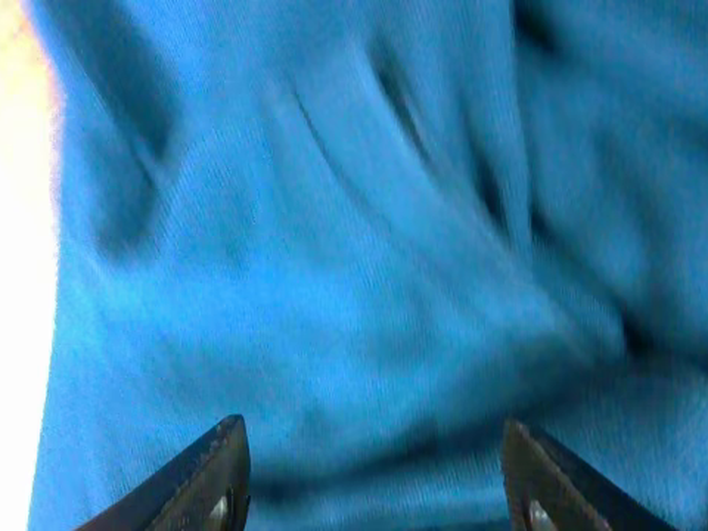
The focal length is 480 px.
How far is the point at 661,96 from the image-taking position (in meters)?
0.126

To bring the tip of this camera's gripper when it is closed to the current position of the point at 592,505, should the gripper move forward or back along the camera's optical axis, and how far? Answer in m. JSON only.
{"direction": "back", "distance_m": 0.036}

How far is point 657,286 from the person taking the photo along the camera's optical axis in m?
0.131

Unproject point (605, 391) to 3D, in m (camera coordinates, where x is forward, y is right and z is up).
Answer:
(0.131, 0.072, -0.036)

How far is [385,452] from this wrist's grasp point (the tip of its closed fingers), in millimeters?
60

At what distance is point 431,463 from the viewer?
0.146 meters

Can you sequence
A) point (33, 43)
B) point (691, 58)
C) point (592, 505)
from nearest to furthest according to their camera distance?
point (592, 505)
point (691, 58)
point (33, 43)

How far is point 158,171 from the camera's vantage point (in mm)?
155

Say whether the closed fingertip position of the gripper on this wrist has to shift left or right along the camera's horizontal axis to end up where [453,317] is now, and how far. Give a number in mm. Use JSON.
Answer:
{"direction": "right", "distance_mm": 23}

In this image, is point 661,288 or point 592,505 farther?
point 661,288

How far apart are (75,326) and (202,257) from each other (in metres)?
0.052

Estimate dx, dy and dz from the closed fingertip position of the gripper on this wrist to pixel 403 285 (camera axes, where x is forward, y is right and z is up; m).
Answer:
(0.046, 0.008, 0.029)

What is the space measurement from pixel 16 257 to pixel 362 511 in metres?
0.143

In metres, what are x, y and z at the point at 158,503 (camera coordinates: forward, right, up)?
(0.062, -0.024, -0.030)

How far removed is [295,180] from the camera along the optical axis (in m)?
0.145

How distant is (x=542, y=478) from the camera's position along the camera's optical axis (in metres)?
0.073

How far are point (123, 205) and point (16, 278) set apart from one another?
0.165 ft

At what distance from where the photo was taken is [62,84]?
6.13 inches

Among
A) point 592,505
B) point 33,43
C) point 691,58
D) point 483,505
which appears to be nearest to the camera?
point 592,505

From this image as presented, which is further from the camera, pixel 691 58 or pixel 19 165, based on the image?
pixel 19 165

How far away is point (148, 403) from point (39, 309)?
0.051 m

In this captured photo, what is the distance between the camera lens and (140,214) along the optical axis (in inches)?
6.11

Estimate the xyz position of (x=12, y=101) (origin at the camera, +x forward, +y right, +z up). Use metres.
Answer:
(0.167, -0.114, 0.055)

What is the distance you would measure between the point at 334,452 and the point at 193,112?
0.378 ft

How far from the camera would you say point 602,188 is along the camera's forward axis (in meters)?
0.133

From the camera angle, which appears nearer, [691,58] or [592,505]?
[592,505]

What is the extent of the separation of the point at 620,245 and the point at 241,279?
0.371ft
